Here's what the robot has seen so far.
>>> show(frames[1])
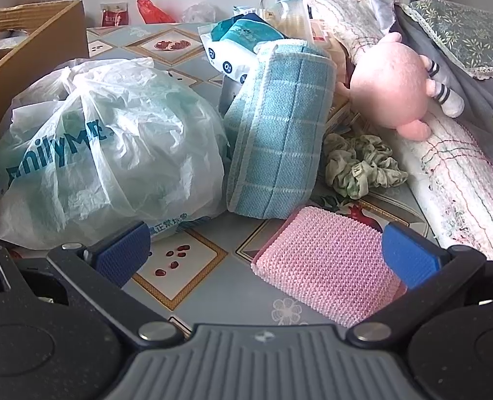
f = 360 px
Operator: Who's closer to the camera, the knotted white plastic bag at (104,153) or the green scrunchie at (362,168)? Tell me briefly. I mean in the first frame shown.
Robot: That would be the knotted white plastic bag.
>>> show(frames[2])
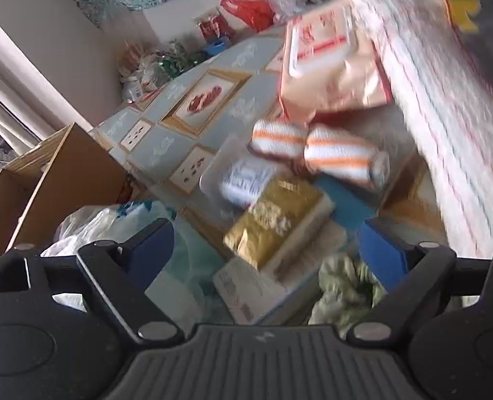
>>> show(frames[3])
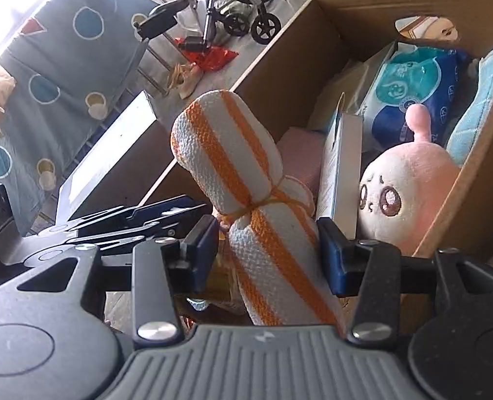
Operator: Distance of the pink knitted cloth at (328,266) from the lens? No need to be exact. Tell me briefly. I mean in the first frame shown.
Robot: 244 mm or so.
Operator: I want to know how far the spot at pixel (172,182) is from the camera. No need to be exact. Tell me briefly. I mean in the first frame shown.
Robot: Close to 251 mm.
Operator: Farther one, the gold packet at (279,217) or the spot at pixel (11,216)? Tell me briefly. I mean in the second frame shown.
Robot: The spot at pixel (11,216) is deeper.
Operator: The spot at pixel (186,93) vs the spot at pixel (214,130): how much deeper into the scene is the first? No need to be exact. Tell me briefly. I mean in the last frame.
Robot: About 2051 mm further away.
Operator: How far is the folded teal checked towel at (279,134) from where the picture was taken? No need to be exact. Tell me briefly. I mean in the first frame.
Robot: Estimated at 283 mm.
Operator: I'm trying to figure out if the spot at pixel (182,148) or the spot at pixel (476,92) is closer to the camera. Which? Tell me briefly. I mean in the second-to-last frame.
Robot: The spot at pixel (476,92) is closest.
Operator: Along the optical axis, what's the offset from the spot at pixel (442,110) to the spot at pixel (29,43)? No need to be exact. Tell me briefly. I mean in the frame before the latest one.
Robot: That's about 1206 mm.
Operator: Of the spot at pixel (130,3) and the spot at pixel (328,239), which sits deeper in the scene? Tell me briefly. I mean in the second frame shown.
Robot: The spot at pixel (130,3) is farther.
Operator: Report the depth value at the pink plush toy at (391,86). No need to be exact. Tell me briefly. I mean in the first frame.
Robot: Somewhere near 320 mm.
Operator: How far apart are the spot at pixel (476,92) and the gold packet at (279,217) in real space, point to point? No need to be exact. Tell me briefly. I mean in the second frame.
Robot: Close to 175 mm.
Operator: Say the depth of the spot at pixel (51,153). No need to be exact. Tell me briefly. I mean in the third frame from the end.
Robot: It's about 233 mm away.
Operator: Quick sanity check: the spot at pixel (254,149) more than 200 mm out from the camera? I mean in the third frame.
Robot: Nope
